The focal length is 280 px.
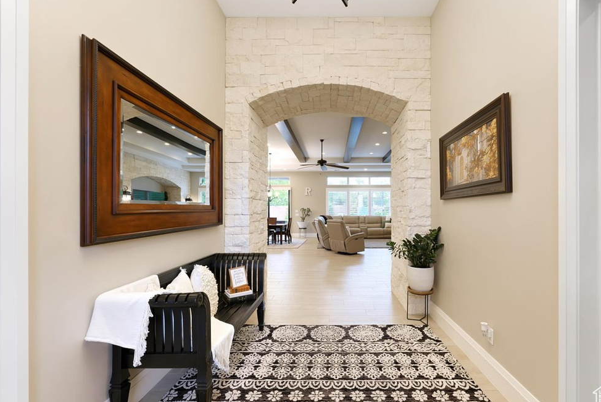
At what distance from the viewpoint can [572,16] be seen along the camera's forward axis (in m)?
1.34

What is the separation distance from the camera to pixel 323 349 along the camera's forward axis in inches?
96.5

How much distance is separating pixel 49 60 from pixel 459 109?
2840mm

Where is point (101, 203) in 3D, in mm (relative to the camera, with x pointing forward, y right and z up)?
(1470, -1032, -13)

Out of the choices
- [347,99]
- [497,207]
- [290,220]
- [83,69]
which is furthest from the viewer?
[290,220]

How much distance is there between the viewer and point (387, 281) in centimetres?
463

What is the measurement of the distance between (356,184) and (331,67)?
30.5 feet

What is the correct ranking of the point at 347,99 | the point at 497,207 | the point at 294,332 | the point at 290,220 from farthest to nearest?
the point at 290,220 → the point at 347,99 → the point at 294,332 → the point at 497,207

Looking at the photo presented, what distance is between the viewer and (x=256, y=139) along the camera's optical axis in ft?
12.3

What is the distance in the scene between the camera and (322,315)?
322cm

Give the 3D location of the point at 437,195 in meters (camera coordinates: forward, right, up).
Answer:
(3.05, 1.50, 0.06)

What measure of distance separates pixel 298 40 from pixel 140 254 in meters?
2.87

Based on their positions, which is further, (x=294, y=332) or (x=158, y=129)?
(x=294, y=332)

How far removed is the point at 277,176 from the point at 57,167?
36.5 feet

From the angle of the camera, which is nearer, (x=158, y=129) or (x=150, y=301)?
(x=150, y=301)

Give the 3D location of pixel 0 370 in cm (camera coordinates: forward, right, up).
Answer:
(104, -110, -62)

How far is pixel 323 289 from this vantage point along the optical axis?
13.8ft

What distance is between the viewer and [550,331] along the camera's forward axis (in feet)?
4.79

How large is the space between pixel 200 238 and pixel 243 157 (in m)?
1.12

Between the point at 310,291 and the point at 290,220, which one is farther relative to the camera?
the point at 290,220

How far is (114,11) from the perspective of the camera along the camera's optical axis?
1617mm

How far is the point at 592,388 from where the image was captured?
1311 millimetres

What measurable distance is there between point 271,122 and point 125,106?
8.57ft
